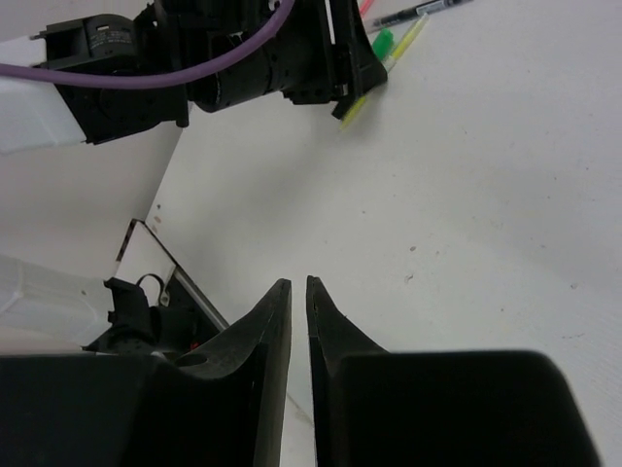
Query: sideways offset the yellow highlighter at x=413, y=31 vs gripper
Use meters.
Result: Right 0.113 m
